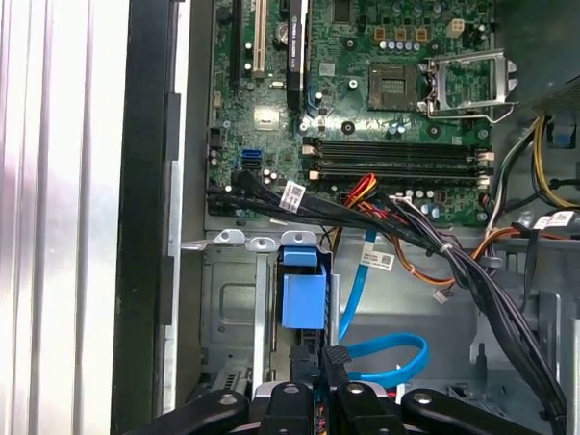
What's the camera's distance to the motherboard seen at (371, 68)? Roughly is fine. Maybe 33 centimeters.
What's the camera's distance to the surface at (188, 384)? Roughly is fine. Maybe 27 centimeters.
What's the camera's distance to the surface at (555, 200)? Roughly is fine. Maybe 30 centimeters.
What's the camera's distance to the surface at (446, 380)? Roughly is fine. Maybe 34 centimeters.
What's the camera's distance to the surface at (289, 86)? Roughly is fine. Maybe 27 centimeters.
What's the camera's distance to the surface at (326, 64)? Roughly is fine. Maybe 34 centimeters.
